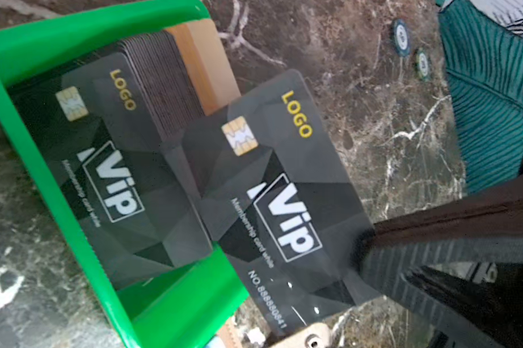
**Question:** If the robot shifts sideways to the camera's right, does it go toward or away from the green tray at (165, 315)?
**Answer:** away from

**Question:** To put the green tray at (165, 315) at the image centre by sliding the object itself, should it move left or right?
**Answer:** right

